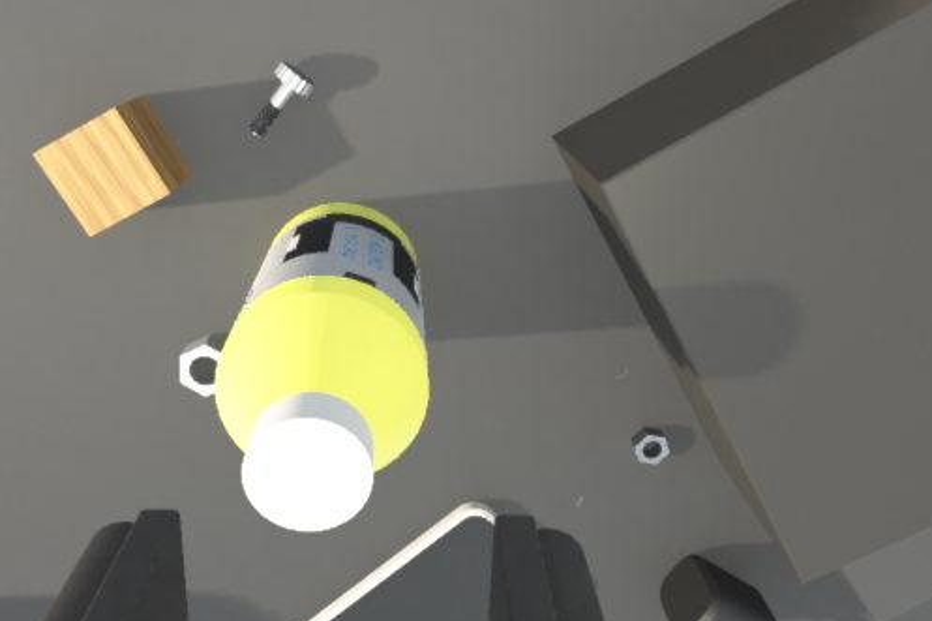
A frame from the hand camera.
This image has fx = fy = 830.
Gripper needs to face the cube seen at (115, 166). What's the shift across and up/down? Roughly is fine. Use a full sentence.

The move is 0.09 m to the left and 0.03 m up.

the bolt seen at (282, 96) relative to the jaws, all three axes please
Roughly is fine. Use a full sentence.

Move the gripper 0.03 m to the left, 0.05 m up and 0.19 m forward.

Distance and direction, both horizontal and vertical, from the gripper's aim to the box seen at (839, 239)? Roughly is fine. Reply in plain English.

Needs 0.13 m to the right and 0.02 m up to point at the box seen at (839, 239).

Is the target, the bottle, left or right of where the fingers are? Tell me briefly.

It's left for the bottle.

